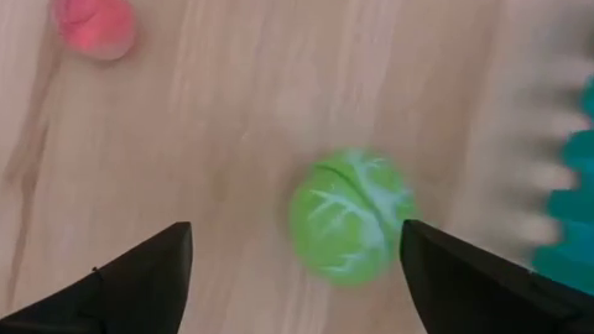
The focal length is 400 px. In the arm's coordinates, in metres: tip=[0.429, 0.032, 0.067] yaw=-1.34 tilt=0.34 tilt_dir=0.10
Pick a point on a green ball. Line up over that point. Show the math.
Green ball: pixel (352, 203)
Where the gripper would land: (273, 205)
Offset right in the picture ≈ 0.025 m
Offset up in the picture ≈ 0.005 m
Picture right, in the arm's axes = (cos(yaw), sin(yaw)) = (cos(-1.34), sin(-1.34)) = (0.229, -0.973)
Picture up, in the arm's axes = (-sin(yaw), cos(yaw)) = (0.973, 0.229)
Move = offset right × picture right + offset up × picture up = 0.025 × (0.229, -0.973) + 0.005 × (0.973, 0.229) = (0.011, -0.023) m
Goal = tip + move = (0.429, 0.032) + (0.011, -0.023) = (0.440, 0.009) m
Length of the move = √(0.011² + (-0.023)²) = 0.025 m
Lined up already (within 0.02 m)? 0.025 ≥ 0.02, so no
